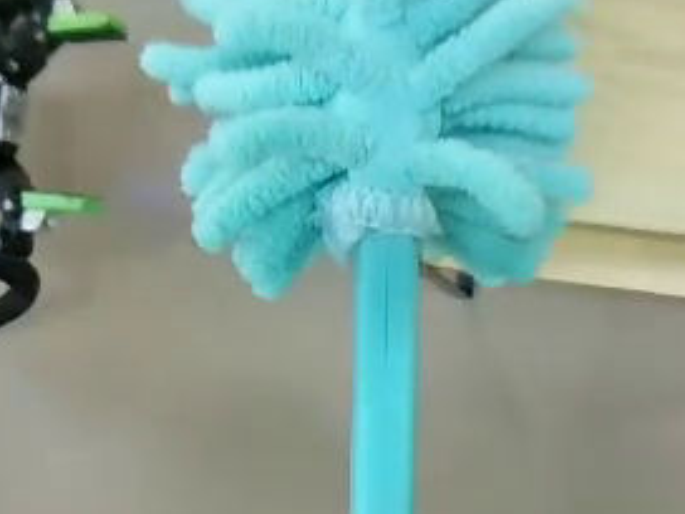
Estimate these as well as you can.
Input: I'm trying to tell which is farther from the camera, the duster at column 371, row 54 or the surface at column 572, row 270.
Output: the surface at column 572, row 270
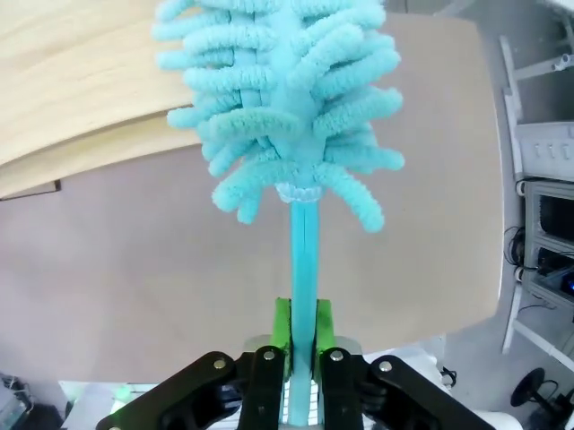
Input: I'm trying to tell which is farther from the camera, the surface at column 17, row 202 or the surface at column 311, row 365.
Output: the surface at column 17, row 202
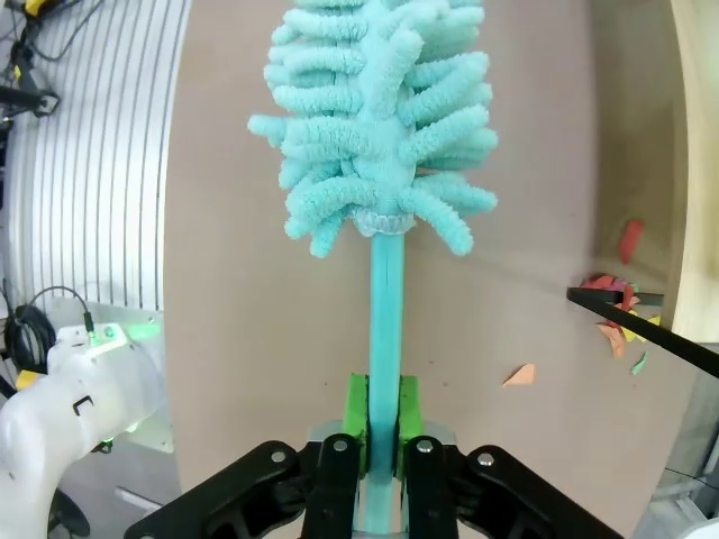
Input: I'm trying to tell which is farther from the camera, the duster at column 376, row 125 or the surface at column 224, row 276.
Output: the surface at column 224, row 276
